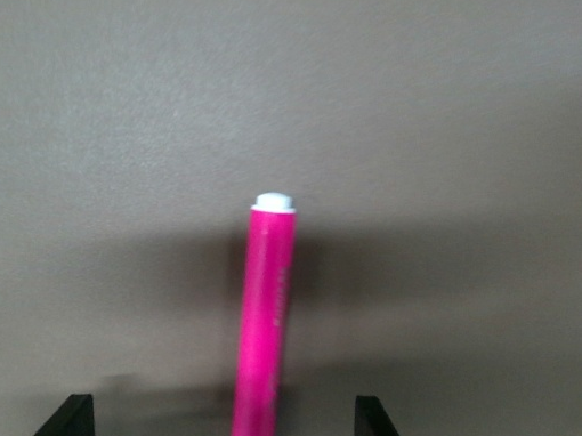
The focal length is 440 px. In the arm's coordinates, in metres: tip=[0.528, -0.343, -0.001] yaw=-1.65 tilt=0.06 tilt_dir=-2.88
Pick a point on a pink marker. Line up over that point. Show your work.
Pink marker: at (263, 347)
Spot straight below the gripper: (226, 399)
Gap right in the picture ≈ 0.014 m
Gap up in the picture ≈ 0.025 m
Picture right, in the arm's axes = (cos(yaw), sin(yaw)) = (cos(-1.65), sin(-1.65)) = (-0.079, -0.997)
Picture up, in the arm's axes = (-sin(yaw), cos(yaw)) = (0.997, -0.079)
Move = gap right × picture right + gap up × picture up = 0.014 × (-0.079, -0.997) + 0.025 × (0.997, -0.079) = (0.024, -0.016) m
Target = tip + move = (0.528, -0.343) + (0.024, -0.016) = (0.552, -0.359) m
Length of the move = √(0.024² + (-0.016)²) = 0.029 m
Already lined up (within 0.02 m)? 0.029 ≥ 0.02, so no
